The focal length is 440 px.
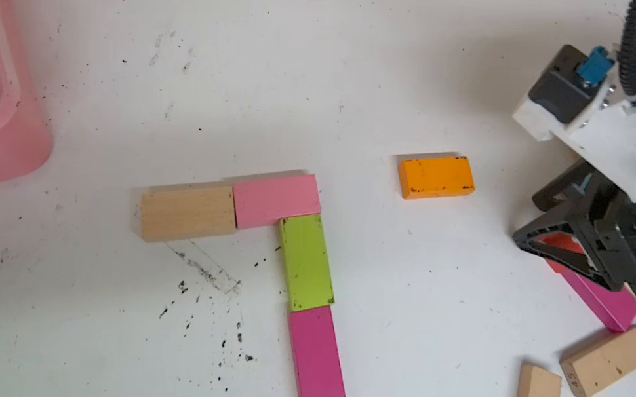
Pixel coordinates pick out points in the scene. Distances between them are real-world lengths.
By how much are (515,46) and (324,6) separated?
190 millimetres

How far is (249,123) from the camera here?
34.4 centimetres

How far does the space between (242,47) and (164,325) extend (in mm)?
208

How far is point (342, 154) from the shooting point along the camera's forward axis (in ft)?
1.140

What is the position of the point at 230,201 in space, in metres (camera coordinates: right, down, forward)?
(-0.059, 0.001, 0.309)

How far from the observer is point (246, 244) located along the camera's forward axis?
0.316 m

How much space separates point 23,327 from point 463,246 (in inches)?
11.77

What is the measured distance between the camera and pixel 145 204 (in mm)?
301

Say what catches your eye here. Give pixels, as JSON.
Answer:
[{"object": "leaning magenta block", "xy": [604, 298]}]

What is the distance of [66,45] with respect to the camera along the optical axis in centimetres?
34.3

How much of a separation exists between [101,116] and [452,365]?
0.304 meters

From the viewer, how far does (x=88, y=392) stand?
0.278 meters

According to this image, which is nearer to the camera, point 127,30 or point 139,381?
point 139,381

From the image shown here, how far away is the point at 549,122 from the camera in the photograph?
0.861 ft

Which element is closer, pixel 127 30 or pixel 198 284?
pixel 198 284

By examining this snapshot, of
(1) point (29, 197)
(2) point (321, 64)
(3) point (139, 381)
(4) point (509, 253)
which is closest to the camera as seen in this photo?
(3) point (139, 381)

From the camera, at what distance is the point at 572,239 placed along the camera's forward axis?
13.03 inches

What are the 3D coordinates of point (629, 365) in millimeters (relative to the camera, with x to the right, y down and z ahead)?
(235, 117, 316)
